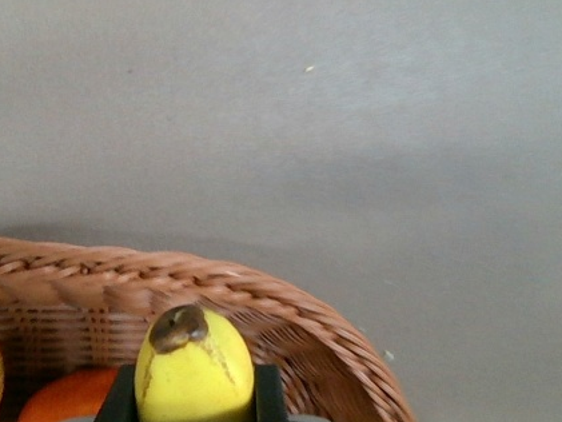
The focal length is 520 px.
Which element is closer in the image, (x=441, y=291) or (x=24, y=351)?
(x=24, y=351)

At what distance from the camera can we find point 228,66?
27.9 cm

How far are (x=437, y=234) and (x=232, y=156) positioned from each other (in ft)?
0.445

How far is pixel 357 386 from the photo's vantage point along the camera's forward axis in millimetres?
246

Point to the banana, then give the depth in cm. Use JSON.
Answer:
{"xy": [192, 407], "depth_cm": 12.8}

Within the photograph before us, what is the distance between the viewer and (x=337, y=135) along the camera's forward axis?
11.83 inches

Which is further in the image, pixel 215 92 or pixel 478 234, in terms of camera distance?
pixel 478 234

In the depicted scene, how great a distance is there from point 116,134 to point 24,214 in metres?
0.063

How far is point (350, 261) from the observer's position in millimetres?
311

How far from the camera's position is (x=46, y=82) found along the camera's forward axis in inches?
9.96

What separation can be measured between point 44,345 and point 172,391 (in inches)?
6.18

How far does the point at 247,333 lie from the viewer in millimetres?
256

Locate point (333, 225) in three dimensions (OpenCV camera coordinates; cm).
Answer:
(3.0, 0.8, 30.6)

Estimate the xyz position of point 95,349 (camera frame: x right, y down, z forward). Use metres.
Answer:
(-0.094, 0.070, 0.255)

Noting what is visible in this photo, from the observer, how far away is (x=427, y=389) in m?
0.336

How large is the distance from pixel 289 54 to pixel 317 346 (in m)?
0.157

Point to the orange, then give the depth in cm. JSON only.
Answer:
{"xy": [63, 407], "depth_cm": 21.2}

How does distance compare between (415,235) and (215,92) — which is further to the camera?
(415,235)

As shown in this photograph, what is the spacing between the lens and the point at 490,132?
1.077 feet
